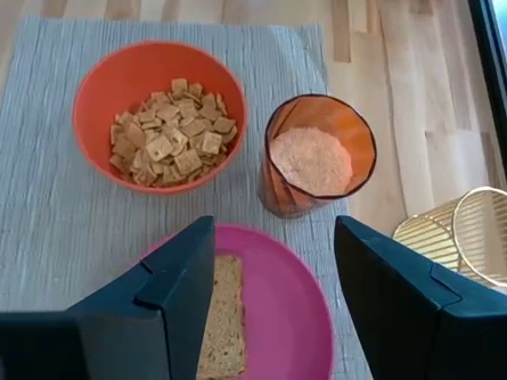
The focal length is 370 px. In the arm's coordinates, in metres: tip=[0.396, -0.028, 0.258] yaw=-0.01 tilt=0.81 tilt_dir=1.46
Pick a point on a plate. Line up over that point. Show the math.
Plate: at (289, 335)
Spot straight below the gripper: (231, 311)
Offset right in the picture ≈ 0.054 m
Offset up in the picture ≈ -0.018 m
Picture right, in the arm's axes = (cos(yaw), sin(yaw)) = (cos(-0.01), sin(-0.01)) = (1.000, -0.010)
Picture up, in the arm's axes = (-sin(yaw), cos(yaw)) = (0.010, 1.000)
Move = offset right × picture right + offset up × picture up = 0.054 × (1.000, -0.010) + (-0.018) × (0.010, 1.000) = (0.054, -0.019) m
Goal = tip + move = (0.396, -0.028) + (0.054, -0.019) = (0.450, -0.047) m
Length of the move = √(0.054² + (-0.019)²) = 0.057 m
Lined up before moving (within 0.02 m)? 0.057 ≥ 0.02, so no
